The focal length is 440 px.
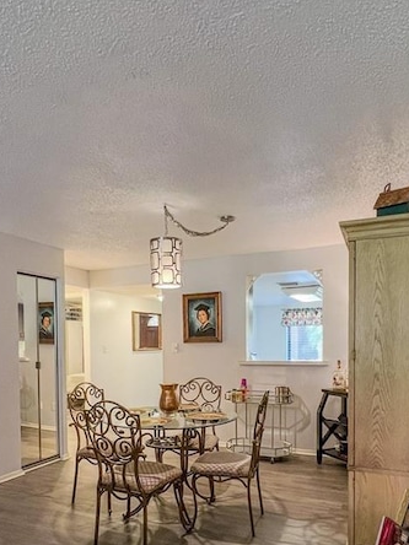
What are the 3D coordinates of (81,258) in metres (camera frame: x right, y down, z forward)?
(-1.64, -0.12, 5.95)

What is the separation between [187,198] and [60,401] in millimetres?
3043

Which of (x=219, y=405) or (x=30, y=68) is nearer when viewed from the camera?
(x=30, y=68)

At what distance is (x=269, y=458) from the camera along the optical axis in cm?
485

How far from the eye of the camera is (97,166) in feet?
9.76

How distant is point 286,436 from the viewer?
202 inches

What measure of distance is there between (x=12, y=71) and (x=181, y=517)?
2831 mm

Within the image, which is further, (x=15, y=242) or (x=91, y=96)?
(x=15, y=242)

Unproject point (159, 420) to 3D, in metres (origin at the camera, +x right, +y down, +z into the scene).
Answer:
(-0.36, 1.20, 3.32)

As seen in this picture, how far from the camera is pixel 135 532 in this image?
2.85 metres

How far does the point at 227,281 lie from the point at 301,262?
961 mm

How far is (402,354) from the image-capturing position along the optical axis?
1.98 m

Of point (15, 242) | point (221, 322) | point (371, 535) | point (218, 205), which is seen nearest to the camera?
point (371, 535)

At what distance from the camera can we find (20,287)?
4784 mm

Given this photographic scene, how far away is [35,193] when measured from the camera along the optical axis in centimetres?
346

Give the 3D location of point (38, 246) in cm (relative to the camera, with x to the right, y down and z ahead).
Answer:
(-184, -23, 498)

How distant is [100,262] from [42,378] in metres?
1.87

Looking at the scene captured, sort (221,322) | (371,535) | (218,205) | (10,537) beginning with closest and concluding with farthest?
1. (371,535)
2. (10,537)
3. (218,205)
4. (221,322)

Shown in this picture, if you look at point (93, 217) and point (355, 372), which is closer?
point (355, 372)

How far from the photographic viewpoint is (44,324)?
5.08m

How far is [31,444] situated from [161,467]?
2.51 m

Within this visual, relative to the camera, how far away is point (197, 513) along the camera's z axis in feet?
10.2

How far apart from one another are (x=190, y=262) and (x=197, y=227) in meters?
1.59
